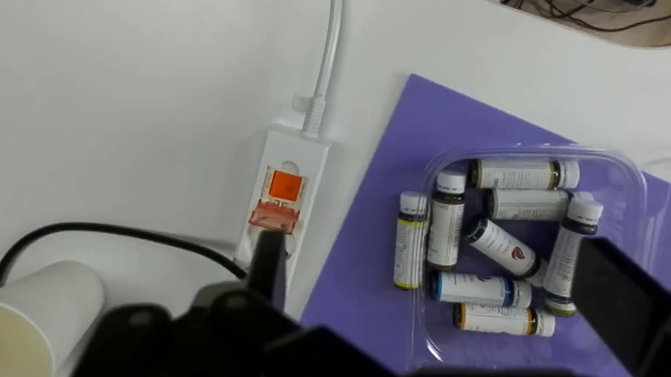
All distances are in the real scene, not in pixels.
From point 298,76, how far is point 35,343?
0.938ft

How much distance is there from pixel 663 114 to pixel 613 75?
5.0 cm

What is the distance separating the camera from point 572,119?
16.44 inches

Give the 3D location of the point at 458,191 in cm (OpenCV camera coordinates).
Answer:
(9.4, 0.3, 41.4)

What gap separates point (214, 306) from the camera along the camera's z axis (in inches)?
4.45

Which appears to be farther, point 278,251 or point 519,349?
point 519,349

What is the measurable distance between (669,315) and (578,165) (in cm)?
33.4

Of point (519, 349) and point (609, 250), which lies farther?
point (519, 349)

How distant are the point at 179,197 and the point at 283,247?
1.070 feet

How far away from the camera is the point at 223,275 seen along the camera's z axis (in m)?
0.47

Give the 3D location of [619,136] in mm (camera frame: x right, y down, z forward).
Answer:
(219, -41, 419)

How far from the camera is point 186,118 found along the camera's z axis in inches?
17.14

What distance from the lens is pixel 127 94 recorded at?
43.3 cm

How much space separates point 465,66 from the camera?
0.41 m

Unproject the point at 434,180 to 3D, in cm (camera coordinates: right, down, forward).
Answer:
(7.8, -0.6, 42.8)

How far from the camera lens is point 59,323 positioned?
39.5cm

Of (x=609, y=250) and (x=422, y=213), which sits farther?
(x=422, y=213)

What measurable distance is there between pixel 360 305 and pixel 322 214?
8.8 centimetres

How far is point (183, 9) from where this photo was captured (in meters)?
0.41

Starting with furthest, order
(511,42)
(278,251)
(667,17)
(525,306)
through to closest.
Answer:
(667,17) → (525,306) → (511,42) → (278,251)

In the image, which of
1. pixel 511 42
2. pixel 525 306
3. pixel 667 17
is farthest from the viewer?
pixel 667 17

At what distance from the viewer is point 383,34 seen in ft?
1.35

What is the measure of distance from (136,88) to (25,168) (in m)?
0.12
